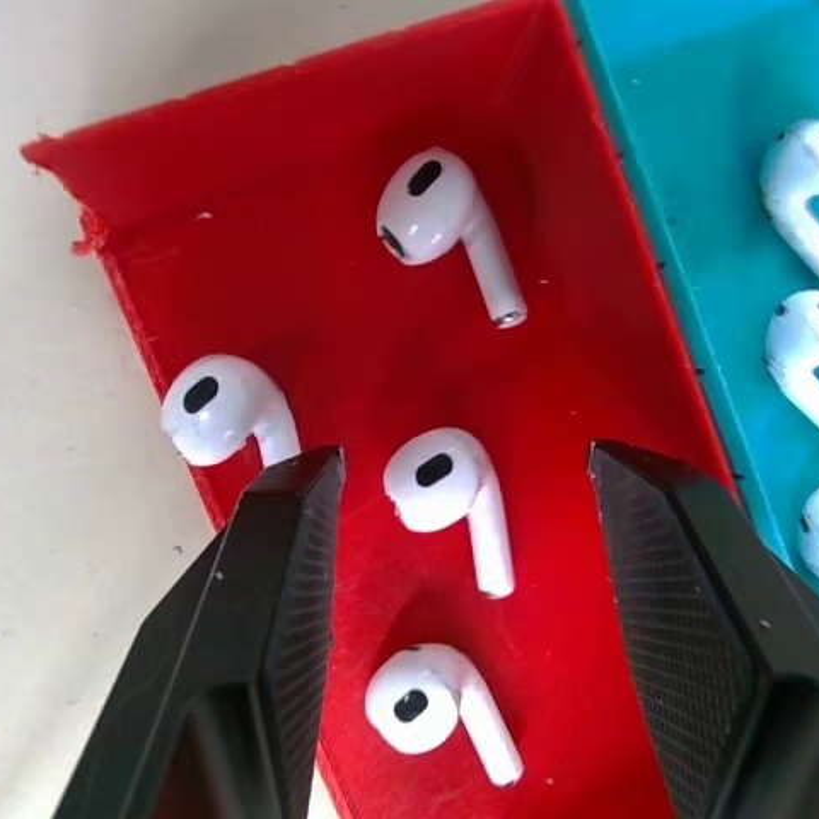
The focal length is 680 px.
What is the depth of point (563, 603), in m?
0.126
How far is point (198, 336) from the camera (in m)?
0.116
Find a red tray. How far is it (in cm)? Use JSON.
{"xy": [227, 197], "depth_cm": 11.4}
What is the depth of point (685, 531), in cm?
6.8
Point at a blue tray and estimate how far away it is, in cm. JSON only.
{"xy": [702, 81], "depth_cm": 12.5}
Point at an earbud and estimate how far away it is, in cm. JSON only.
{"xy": [814, 161], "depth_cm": 11.8}
